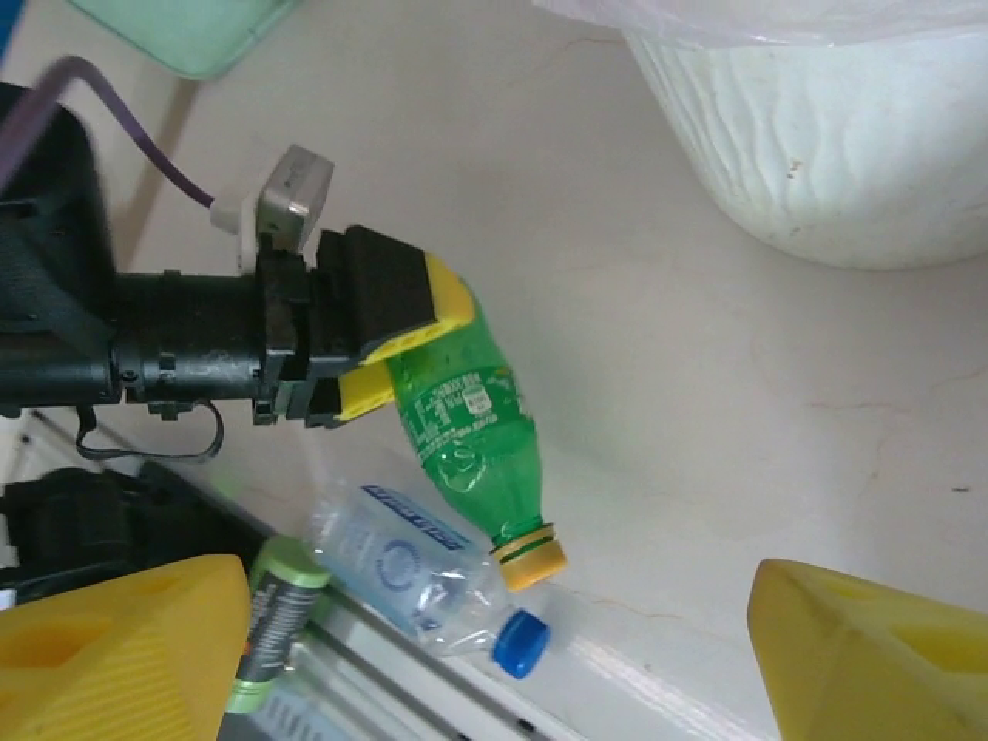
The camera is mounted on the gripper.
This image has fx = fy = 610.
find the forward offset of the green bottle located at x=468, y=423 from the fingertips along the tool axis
about 173mm
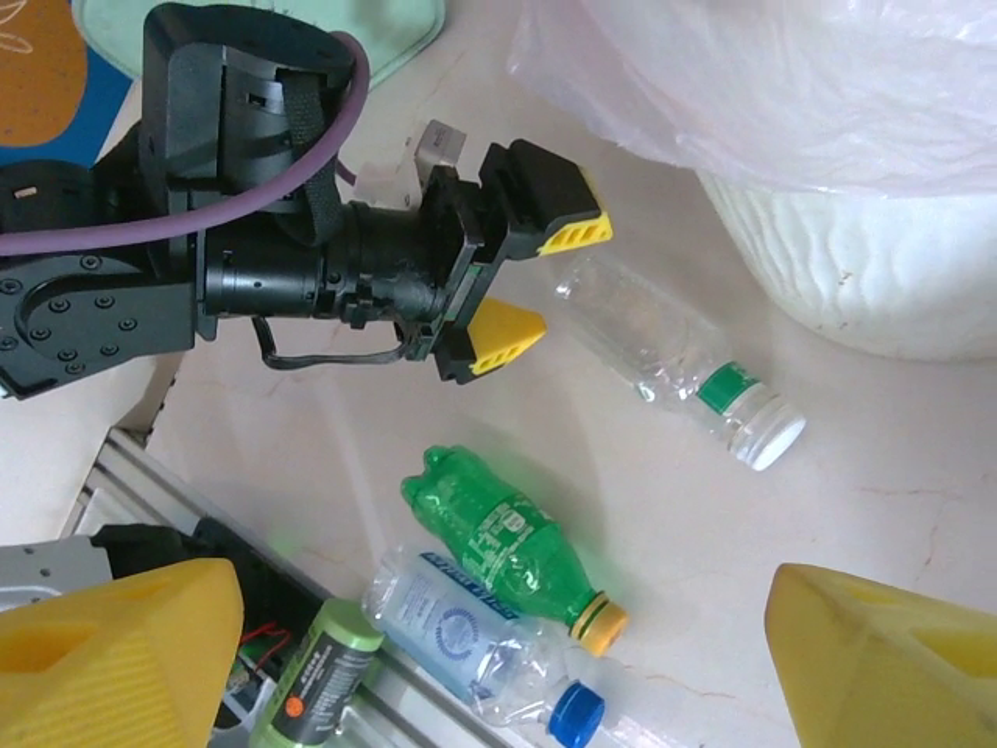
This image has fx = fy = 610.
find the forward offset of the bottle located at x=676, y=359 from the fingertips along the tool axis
about 244mm
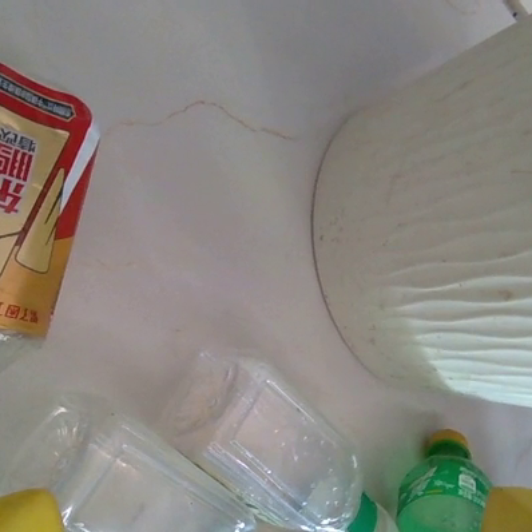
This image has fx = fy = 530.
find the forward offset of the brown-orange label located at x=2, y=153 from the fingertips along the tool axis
about 111mm
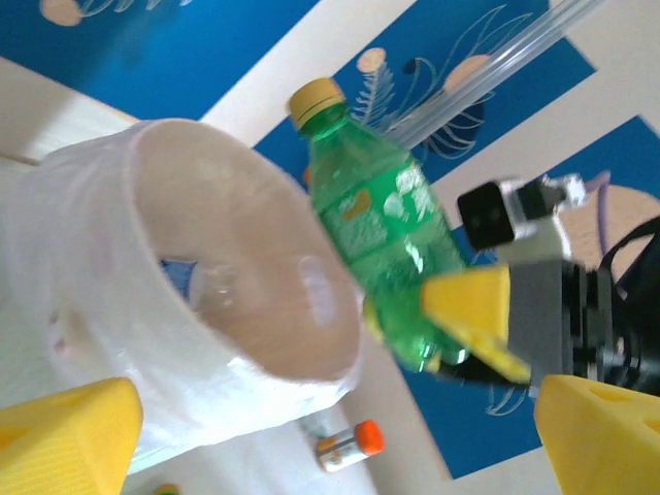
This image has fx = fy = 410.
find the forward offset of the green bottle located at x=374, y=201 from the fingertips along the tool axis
about 117mm
